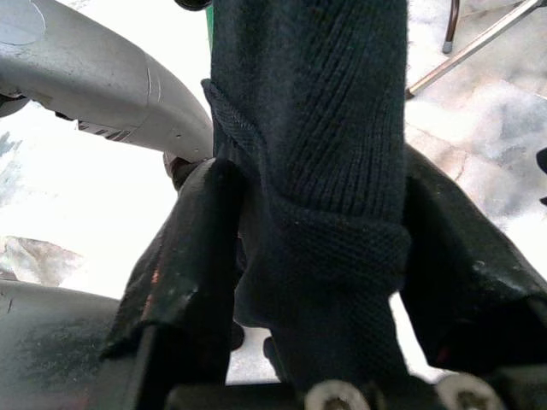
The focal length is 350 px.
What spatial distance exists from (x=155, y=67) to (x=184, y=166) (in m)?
0.14

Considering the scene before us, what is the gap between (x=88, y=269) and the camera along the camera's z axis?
87.0cm

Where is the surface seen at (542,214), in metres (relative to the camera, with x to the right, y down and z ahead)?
(0.657, 0.038, 0.835)

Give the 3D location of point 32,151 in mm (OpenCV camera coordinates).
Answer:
(-689, -137, 963)

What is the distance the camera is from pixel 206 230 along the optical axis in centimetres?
6.4

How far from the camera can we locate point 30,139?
973 millimetres

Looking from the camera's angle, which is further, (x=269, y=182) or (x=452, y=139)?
(x=452, y=139)

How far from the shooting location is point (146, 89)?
0.31 m

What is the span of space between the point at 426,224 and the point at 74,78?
0.28m

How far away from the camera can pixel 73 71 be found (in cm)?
25.2

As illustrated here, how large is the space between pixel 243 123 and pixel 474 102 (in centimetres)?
105.2

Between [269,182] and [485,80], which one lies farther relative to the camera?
[485,80]

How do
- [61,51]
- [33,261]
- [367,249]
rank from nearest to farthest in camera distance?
[367,249]
[61,51]
[33,261]

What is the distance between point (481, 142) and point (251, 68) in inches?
39.51

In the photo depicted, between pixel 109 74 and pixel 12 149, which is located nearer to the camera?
pixel 109 74

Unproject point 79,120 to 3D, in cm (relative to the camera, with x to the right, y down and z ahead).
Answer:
(-16.9, -6.8, 29.4)

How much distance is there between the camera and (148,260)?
0.06m

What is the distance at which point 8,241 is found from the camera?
0.88 m

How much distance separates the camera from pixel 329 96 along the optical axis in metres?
0.06

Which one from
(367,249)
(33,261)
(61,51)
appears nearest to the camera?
(367,249)

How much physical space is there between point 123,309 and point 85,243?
0.96 meters

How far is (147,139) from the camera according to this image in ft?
1.16
